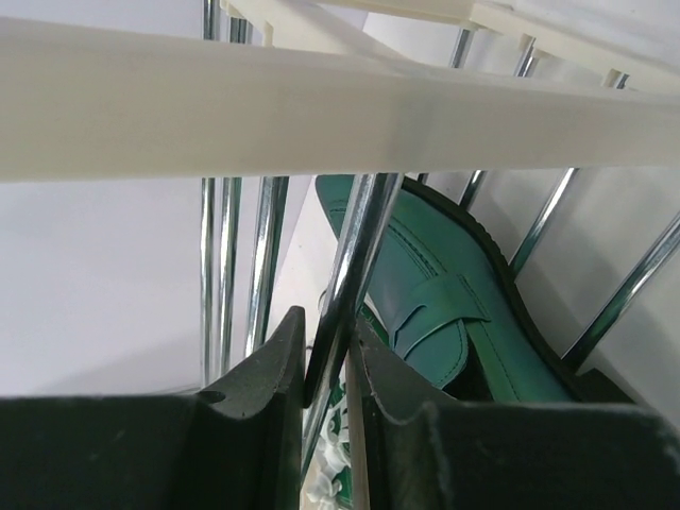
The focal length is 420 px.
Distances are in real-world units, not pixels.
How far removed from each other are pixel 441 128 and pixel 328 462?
1.055 ft

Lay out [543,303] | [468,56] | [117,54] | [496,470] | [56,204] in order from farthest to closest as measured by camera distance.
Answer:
[56,204] → [468,56] → [543,303] → [117,54] → [496,470]

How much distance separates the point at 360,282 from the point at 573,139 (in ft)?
0.20

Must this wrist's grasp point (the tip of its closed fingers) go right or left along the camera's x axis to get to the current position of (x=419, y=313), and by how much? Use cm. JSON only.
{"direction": "right", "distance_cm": 4.7}

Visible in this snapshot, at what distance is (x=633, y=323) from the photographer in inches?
8.44

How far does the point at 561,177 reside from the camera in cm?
24.0

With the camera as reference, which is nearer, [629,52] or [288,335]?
[288,335]

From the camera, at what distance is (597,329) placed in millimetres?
223

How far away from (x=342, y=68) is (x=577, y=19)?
0.729ft

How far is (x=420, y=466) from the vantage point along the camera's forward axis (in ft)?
0.14

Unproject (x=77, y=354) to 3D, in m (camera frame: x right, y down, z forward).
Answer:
(-0.457, 0.166, 0.715)

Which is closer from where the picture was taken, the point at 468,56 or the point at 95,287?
the point at 468,56

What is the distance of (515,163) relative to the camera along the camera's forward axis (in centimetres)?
9.4

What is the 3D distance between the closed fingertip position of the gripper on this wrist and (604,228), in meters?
0.17

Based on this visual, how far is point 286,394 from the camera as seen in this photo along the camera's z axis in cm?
7.4

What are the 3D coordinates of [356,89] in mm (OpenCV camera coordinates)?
(3, -28, 70)

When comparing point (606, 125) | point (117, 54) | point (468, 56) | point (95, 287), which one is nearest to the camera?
point (117, 54)

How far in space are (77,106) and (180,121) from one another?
0.043 feet

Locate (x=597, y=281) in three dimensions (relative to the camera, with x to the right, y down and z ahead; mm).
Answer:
(144, 13, 230)

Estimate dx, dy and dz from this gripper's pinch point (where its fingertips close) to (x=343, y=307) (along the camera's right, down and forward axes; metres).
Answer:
(0.005, -0.008, -0.042)

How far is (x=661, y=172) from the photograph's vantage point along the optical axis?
19.6 cm

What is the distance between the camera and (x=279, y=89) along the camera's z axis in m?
0.07

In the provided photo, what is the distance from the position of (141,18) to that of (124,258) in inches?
12.89

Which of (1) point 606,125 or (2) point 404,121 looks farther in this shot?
(1) point 606,125

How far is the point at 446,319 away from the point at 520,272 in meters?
0.09

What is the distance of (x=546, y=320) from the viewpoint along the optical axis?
10.33 inches

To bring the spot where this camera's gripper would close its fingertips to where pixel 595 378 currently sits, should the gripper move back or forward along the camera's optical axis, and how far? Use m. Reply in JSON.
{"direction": "forward", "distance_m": 0.077}
